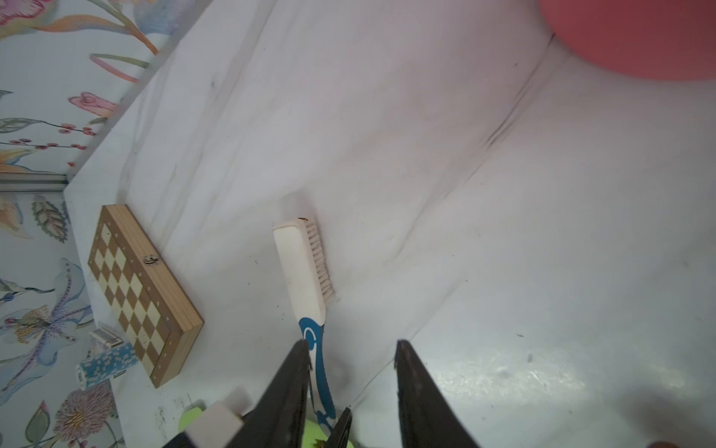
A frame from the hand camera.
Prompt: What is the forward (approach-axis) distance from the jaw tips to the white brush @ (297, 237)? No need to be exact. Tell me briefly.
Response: The white brush @ (297, 237) is 5 in ahead.

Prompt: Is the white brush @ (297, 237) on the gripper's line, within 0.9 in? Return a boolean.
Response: false

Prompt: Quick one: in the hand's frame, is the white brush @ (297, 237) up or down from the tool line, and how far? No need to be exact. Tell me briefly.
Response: It's 1 in down.

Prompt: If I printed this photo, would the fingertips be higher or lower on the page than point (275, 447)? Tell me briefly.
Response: The fingertips are higher in the photo.

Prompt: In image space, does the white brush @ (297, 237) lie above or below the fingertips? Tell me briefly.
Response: The white brush @ (297, 237) appears above the fingertips in the picture.

